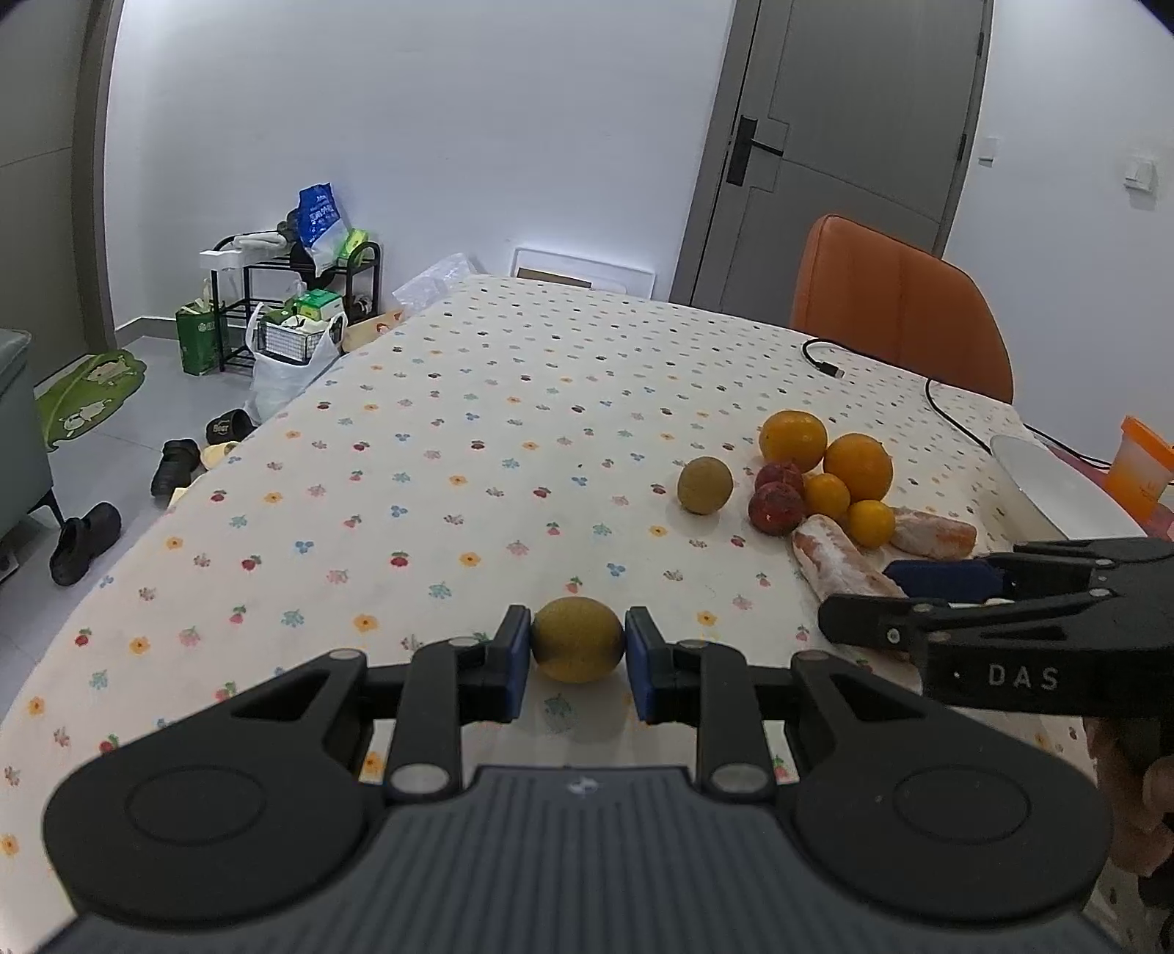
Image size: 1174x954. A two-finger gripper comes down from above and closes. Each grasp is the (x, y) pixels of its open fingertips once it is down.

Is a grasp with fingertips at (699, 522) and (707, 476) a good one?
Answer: Yes

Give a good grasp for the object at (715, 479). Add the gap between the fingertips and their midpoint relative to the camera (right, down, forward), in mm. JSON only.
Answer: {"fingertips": [[663, 496], [736, 495]], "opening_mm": 39, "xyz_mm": [55, 2, 250]}

